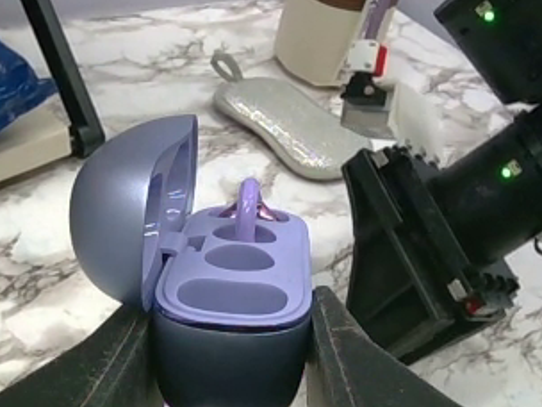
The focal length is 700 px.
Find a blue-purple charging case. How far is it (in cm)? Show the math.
Location: (229, 300)
Edges: (123, 134), (290, 400)
Apparent size = √((290 - 123)² + (400 - 134)²) = 314 px
Actual size ≈ 5.5 cm
Distance from the camera = focal length × actual size / apparent size = 700 × 5.5 / 314 = 12.3 cm
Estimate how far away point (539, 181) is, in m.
0.331
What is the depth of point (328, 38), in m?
0.666
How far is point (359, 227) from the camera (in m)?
0.374
